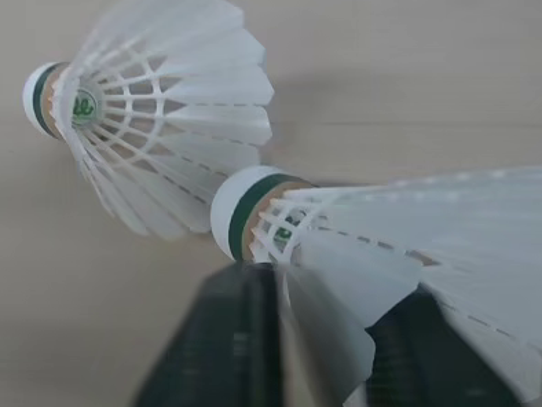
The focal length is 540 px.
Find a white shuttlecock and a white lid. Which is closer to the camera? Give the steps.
White shuttlecock: pixel (156, 109), depth ≈ 16.6 cm
White lid: pixel (235, 186), depth ≈ 13.6 cm
Depths: 13.6 < 16.6
Closer: white lid
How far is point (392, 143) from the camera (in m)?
0.178
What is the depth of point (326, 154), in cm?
18.2
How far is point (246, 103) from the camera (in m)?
0.169
